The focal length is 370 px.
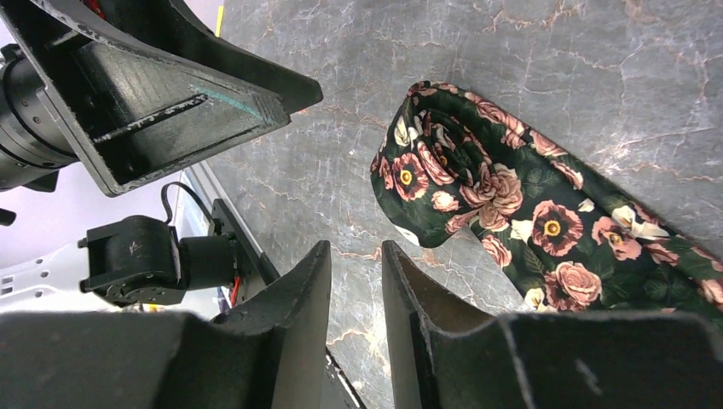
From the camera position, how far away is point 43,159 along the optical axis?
202 mm

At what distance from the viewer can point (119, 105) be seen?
158 mm

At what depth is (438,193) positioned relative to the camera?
0.17 metres

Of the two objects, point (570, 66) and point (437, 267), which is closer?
point (570, 66)

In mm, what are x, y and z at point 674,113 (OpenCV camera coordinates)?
(118, -34, 137)

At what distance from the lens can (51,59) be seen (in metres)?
0.14

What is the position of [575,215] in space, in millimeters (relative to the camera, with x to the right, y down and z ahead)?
(91, 4, 153)

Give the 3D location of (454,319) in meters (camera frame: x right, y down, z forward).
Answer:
(0.019, 0.022, 0.072)

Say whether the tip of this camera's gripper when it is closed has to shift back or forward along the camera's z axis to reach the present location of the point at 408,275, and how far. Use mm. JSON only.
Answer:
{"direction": "back", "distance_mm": 47}

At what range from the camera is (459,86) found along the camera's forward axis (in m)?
0.21

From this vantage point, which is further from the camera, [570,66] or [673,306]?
[570,66]

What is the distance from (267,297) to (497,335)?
6.4 centimetres

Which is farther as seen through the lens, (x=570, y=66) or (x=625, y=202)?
(x=570, y=66)

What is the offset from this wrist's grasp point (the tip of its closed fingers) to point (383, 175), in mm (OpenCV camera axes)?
(14, -33, 48)

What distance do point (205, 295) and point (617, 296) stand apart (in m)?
0.50

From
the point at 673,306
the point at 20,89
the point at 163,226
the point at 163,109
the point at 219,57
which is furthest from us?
the point at 163,226

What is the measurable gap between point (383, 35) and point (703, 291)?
0.23m

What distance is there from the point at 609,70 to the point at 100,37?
20.5 cm

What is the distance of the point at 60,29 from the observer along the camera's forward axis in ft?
0.47

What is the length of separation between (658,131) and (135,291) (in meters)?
0.41

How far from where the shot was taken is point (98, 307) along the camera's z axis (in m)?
0.36

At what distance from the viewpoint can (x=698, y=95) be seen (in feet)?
0.43

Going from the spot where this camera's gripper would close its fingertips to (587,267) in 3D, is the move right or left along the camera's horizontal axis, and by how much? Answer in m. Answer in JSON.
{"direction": "right", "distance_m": 0.094}

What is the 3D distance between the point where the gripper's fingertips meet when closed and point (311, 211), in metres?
0.19

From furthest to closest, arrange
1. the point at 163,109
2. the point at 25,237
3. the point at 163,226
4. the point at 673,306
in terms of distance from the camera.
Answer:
the point at 25,237, the point at 163,226, the point at 163,109, the point at 673,306

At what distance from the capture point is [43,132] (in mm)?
189

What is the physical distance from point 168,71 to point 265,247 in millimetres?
279
